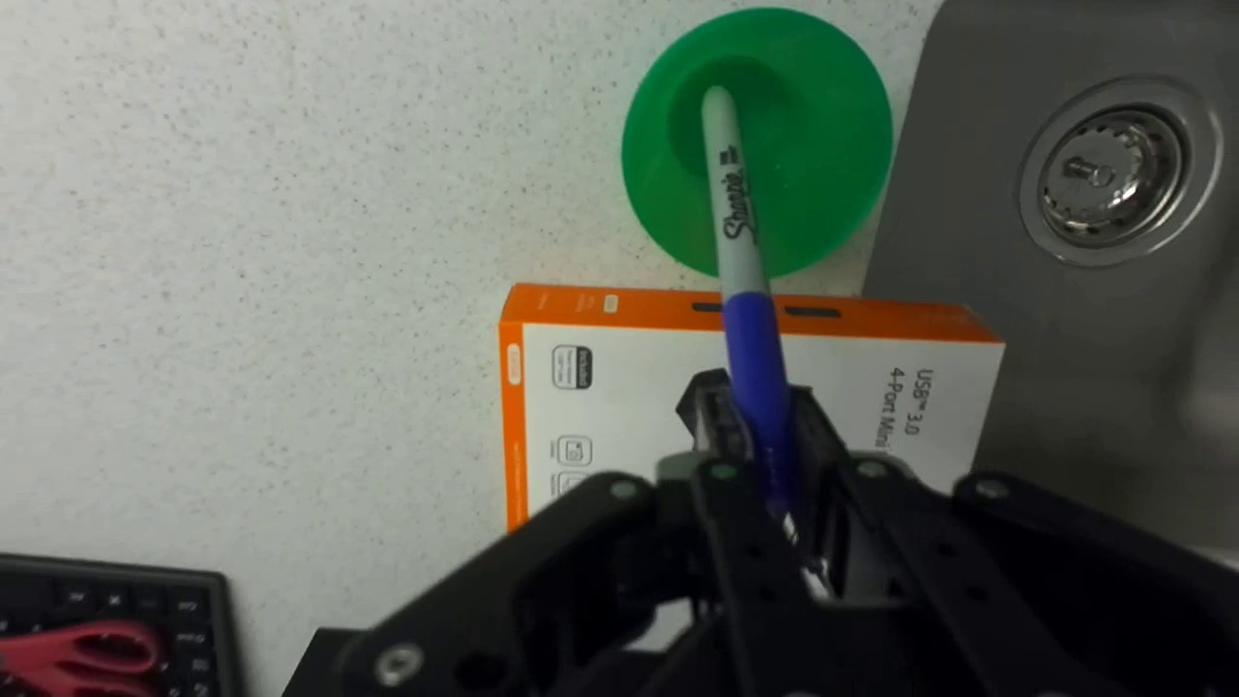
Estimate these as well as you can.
What's the marker at <750, 318>'s width?
Approx. 0.4 inches
Range to the green cup at <798, 74>?
Approx. 7.9 inches
Find the real distance, not the image one, between the marker at <750, 318> and the green cup at <798, 74>.
Approx. 3.1 inches
